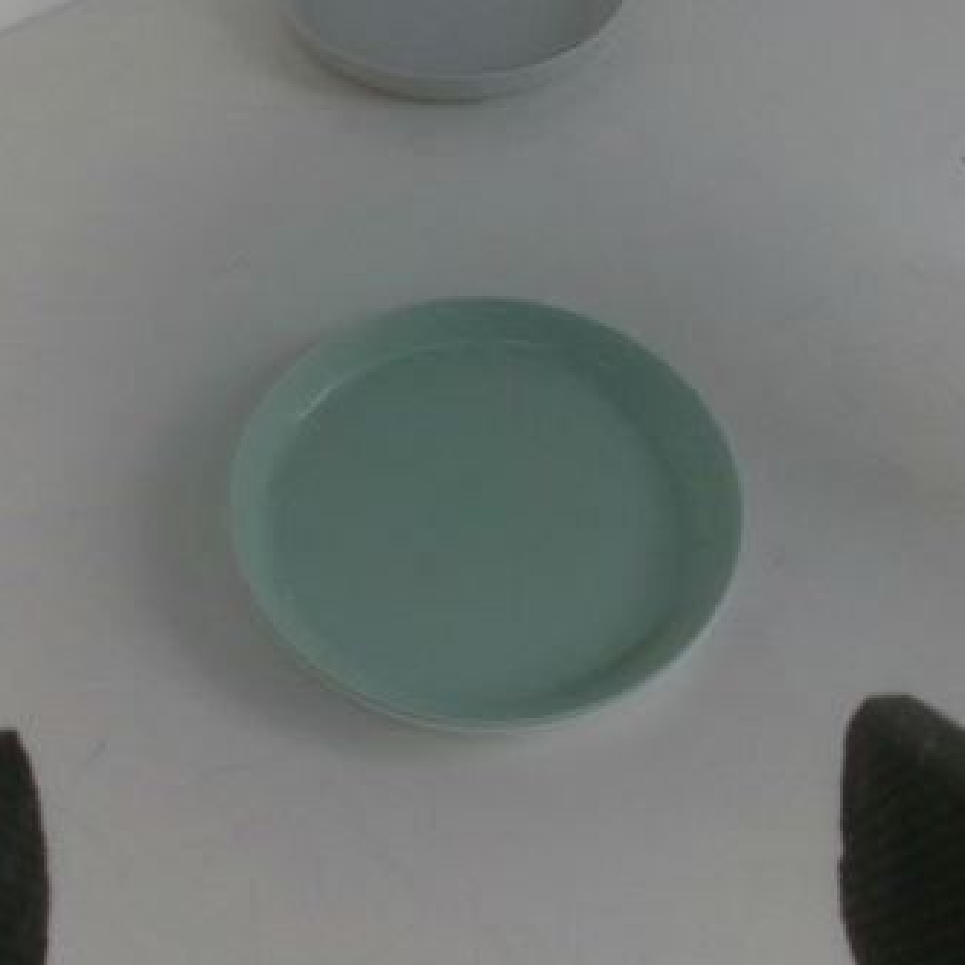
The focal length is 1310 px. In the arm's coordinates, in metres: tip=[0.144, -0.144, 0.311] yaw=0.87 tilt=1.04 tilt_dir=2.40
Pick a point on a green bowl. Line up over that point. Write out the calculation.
Green bowl: at (483, 507)
Spot straight below the gripper: below the picture
Gap right in the picture ≈ 0.038 m
Gap up in the picture ≈ 0.244 m
Picture right, in the arm's axes = (cos(yaw), sin(yaw)) = (cos(0.87), sin(0.87)) = (0.645, 0.764)
Picture up, in the arm's axes = (-sin(yaw), cos(yaw)) = (-0.764, 0.645)
Move = gap right * picture right + gap up * picture up = 0.038 * (0.645, 0.764) + 0.244 * (-0.764, 0.645) = (-0.162, 0.186) m
New position = tip + move = (0.144, -0.144) + (-0.162, 0.186) = (-0.018, 0.042) m
Length of the move = sqrt((-0.162)^2 + 0.186^2) = 0.247 m
Lined up already (within 0.02 m)? 0.247 >= 0.02, so no
